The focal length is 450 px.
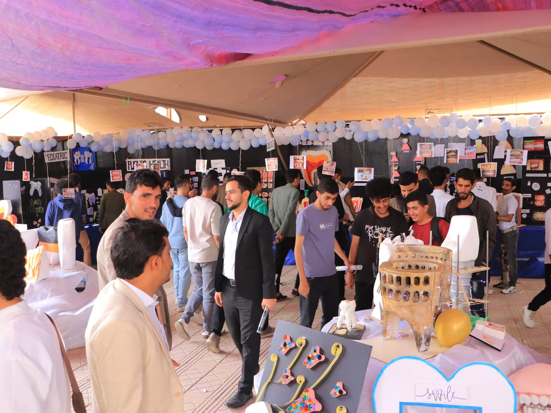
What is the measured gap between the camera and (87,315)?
434 centimetres

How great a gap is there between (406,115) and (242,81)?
359 centimetres

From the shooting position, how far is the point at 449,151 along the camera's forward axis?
656cm

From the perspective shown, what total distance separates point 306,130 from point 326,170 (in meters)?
0.68

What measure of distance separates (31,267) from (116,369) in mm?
3310

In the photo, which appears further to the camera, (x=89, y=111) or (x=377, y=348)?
(x=89, y=111)

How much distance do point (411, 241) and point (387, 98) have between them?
379 centimetres

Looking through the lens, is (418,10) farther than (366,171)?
No

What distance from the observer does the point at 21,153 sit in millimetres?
6913

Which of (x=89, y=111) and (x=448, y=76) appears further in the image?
(x=89, y=111)

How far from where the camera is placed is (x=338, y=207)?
243 inches

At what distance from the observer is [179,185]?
17.9 feet

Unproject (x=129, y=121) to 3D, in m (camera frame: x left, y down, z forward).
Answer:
(2.40, -1.40, 7.26)

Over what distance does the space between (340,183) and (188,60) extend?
4.65 meters

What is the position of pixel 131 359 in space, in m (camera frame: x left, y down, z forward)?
(0.47, 0.50, 1.45)

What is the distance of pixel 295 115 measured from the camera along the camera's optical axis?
21.6ft

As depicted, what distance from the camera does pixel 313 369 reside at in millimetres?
1732

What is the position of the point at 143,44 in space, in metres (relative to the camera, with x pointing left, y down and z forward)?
(0.67, -0.82, 2.23)

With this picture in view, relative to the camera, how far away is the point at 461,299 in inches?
100

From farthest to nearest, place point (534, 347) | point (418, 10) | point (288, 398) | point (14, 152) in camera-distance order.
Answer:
point (14, 152), point (534, 347), point (418, 10), point (288, 398)

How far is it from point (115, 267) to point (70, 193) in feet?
17.8

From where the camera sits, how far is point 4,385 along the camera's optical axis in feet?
4.07

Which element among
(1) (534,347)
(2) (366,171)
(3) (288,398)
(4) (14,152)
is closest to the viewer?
(3) (288,398)
